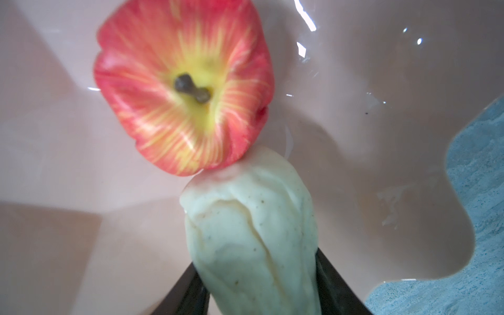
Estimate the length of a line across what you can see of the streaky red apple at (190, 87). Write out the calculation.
True size ~ 5.3 cm
Opposite edges: (99, 87), (273, 87)
Size in pixels = 273 - 99 = 174 px
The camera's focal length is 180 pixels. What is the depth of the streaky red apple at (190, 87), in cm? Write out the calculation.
Depth = focal length * true size / size in pixels = 180 * 5.3 / 174 = 5.5 cm
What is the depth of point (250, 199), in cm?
6.5
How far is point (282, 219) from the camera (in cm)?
6.5
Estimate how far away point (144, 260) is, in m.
0.106
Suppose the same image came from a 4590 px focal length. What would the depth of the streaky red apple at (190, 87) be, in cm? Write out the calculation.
Depth = focal length * true size / size in pixels = 4590 * 5.3 / 174 = 139.8 cm
